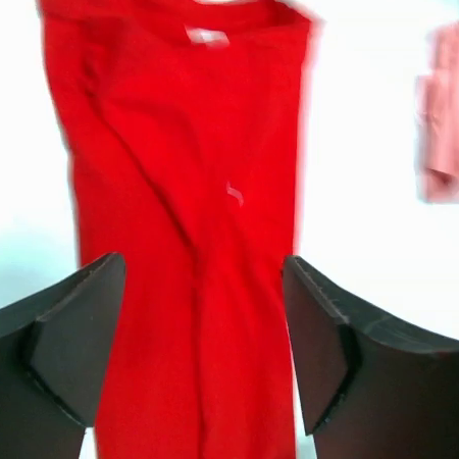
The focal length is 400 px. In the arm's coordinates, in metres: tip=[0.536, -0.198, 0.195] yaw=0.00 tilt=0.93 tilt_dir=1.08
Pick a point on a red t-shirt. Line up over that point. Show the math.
Red t-shirt: at (174, 87)
Spot straight below the gripper: (80, 219)
Gap right in the picture: about 0.078 m
Gap up in the picture: about 0.107 m
Picture right, in the arm's axes = (cos(yaw), sin(yaw)) = (cos(0.00), sin(0.00)) = (1.000, 0.000)
Picture up, in the arm's axes = (-sin(yaw), cos(yaw)) = (0.000, 1.000)
Move = gap right * picture right + gap up * picture up = 0.078 * (1.000, 0.000) + 0.107 * (0.000, 1.000) = (0.078, 0.107) m
New position = tip + move = (0.536, -0.198) + (0.078, 0.107) = (0.614, -0.091) m
Distance to move = sqrt(0.078^2 + 0.107^2) = 0.132 m
Lined up before the move (within 0.02 m)? 0.132 >= 0.02, so no
